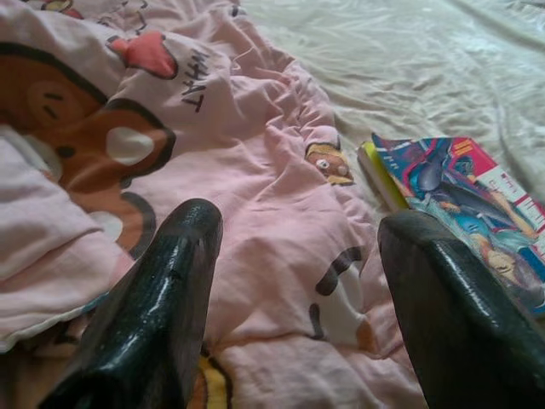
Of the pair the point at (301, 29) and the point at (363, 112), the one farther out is the point at (301, 29).
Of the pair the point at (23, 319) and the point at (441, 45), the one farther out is the point at (441, 45).
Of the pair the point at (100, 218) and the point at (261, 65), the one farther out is the point at (261, 65).
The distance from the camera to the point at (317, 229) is 238 mm.
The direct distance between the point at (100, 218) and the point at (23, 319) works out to 100 mm.
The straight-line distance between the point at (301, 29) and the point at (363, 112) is 265 mm.
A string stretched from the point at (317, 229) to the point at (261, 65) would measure 264 mm.
